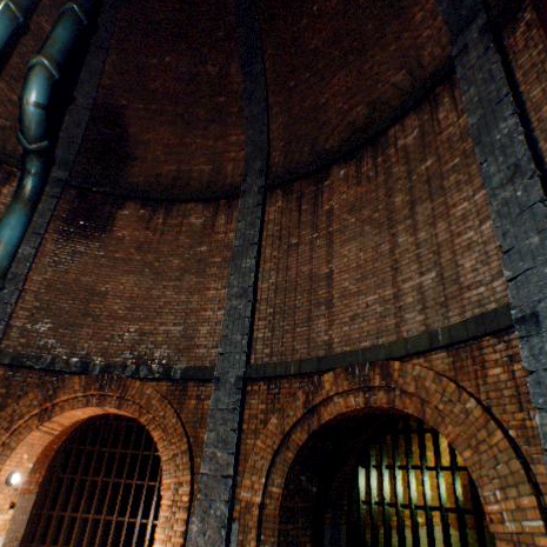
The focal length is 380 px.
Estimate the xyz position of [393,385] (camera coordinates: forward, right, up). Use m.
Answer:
(5.50, 1.78, -1.68)

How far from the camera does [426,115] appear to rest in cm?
739

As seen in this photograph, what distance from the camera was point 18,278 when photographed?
858 centimetres

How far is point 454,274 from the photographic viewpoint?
5.55 metres

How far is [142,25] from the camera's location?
11.8m

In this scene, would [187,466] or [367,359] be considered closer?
[367,359]

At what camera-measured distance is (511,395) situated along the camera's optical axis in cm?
427

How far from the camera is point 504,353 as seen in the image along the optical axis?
452 cm

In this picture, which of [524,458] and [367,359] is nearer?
[524,458]

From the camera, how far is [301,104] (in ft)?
34.6

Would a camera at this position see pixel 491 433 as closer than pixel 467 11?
Yes

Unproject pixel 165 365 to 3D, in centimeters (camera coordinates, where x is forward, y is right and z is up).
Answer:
(812, -240, -206)

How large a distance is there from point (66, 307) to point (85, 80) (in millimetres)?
6815

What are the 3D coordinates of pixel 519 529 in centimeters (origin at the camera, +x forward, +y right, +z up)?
(360, 246, -258)

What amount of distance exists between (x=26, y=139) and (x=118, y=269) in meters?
3.48

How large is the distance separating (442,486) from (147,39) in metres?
14.0

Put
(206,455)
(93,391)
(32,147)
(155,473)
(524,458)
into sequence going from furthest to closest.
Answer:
(155,473), (32,147), (93,391), (206,455), (524,458)

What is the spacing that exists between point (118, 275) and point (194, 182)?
3.44 meters

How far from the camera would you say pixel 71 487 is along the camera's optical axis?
10.6 m

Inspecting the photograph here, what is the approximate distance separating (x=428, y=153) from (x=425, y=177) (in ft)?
1.56

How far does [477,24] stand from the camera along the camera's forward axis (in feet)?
21.7

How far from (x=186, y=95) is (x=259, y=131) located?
9.37 feet

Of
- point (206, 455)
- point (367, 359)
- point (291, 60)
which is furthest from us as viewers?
point (291, 60)
